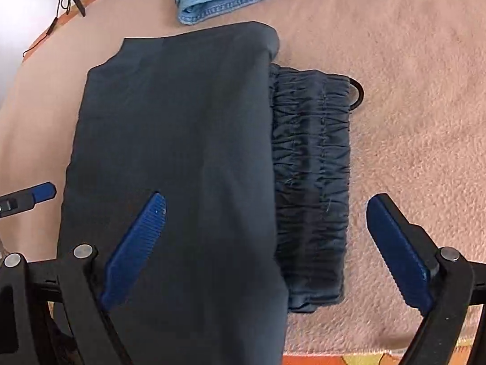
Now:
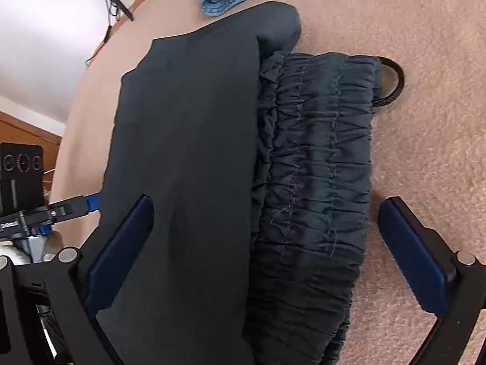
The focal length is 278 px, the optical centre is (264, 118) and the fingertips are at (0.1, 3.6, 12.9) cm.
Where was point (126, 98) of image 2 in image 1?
[93, 93]
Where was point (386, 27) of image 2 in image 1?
[348, 54]
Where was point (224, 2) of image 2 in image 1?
[199, 13]
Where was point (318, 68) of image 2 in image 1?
[308, 80]
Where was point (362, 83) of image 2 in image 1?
[343, 92]
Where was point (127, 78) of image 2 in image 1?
[94, 73]
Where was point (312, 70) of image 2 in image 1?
[303, 81]
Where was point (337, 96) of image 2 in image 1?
[325, 101]
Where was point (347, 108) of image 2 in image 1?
[333, 109]
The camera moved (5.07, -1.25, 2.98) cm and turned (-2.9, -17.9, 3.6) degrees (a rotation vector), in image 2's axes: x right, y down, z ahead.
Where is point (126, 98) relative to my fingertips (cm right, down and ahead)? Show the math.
Same point in image 1: (93, 93)
Lens distortion: too large to triangulate
Estimated depth ~ 26.9 cm
Right of the camera ~ -14.6 cm
Down from the camera ~ -2.2 cm
From the fingertips = (right, down, depth) - fingertips = (-14.6, -2.2, 26.9) - (0.1, 3.6, 12.9) = (-14.7, -5.8, 14.0) cm
Between the fingers? no
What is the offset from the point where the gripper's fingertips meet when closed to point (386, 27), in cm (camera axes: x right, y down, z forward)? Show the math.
Same point in image 1: (348, 54)
Lens distortion: too large to triangulate
Estimated depth ~ 14.0 cm
Right of the camera ~ 6.9 cm
Down from the camera ~ -5.2 cm
From the fingertips = (right, down, depth) - fingertips = (6.9, -5.2, 14.0) - (0.1, 3.6, 12.9) = (6.8, -8.8, 1.1) cm
Between the fingers? no
